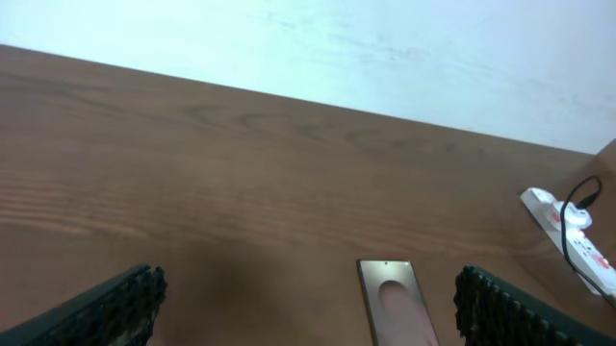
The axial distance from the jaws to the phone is 176 mm.
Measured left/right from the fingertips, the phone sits 105 mm to the right.
